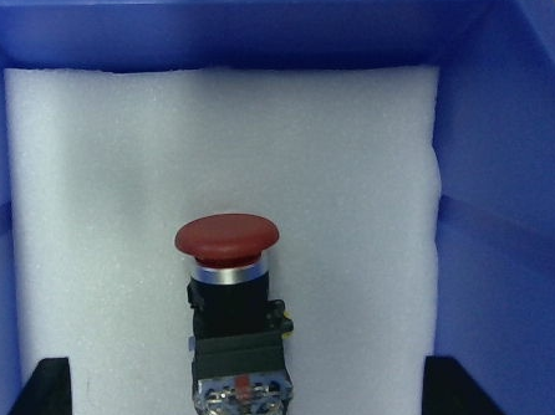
Input: wrist cam says up or down from the gripper's centerline for the white foam @ (x=122, y=159)?
Output: Up.
Input: From the fingertips, how far forward (along the gripper axis) is the white foam @ (x=122, y=159)? Give it in meters.
Output: 0.074 meters.
Input: Measure the sideways offset of the white foam @ (x=122, y=159) from the jaws. Give it in meters.
Output: Left 0.047 meters.
